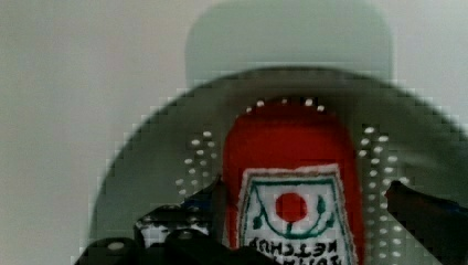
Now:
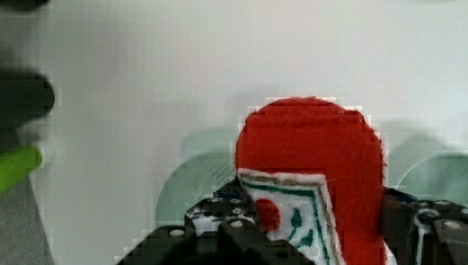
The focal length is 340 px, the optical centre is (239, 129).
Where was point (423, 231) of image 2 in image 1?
on the gripper
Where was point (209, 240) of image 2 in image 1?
on the gripper
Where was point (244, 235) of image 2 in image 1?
on the gripper
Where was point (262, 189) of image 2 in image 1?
moved
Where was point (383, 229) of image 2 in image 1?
on the gripper
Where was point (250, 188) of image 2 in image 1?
on the gripper
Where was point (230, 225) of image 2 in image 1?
on the gripper
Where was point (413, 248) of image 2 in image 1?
on the gripper
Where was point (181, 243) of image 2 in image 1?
on the gripper
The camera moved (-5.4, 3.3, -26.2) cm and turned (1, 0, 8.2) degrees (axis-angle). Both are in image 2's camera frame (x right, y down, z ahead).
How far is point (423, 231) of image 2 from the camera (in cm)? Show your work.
Match in image 1: it moves with the camera, so can't triangulate
Depth by eye ≈ 11.5 cm
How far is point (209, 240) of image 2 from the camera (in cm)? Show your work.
Match in image 1: it moves with the camera, so can't triangulate
Depth by eye ≈ 10.9 cm
